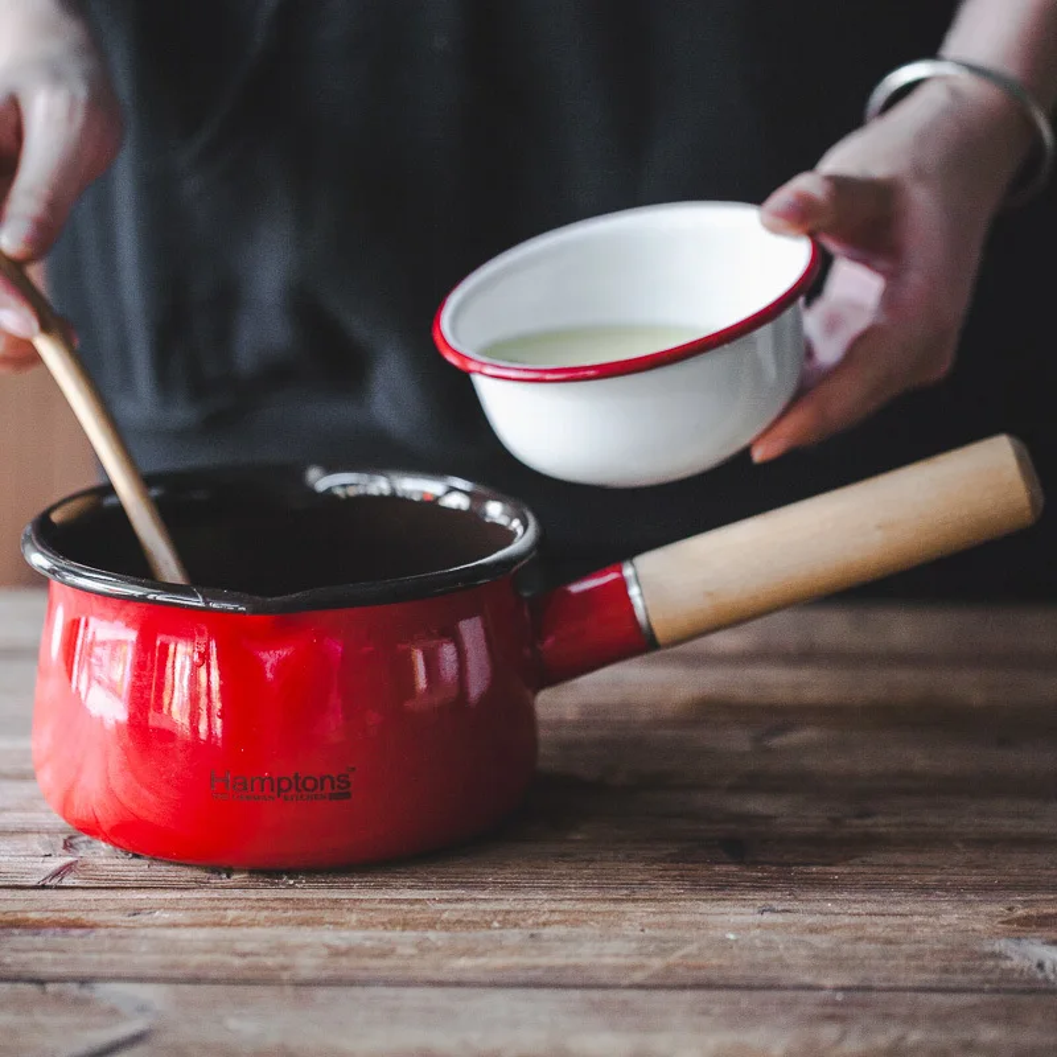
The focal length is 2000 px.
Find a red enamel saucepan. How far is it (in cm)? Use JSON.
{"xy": [397, 644], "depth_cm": 53.2}
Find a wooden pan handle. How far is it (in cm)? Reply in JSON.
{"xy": [837, 539], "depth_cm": 55.9}
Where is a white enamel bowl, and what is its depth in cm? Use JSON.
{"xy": [658, 382], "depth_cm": 55.2}
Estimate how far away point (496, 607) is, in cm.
55.6
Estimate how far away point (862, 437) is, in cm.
78.7
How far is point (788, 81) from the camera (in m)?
0.73
